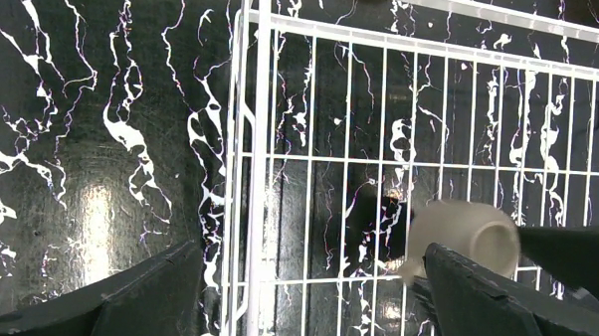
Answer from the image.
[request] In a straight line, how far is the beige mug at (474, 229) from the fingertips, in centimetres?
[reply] ~13.7 cm
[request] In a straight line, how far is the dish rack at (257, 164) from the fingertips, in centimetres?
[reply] ~4.3 cm
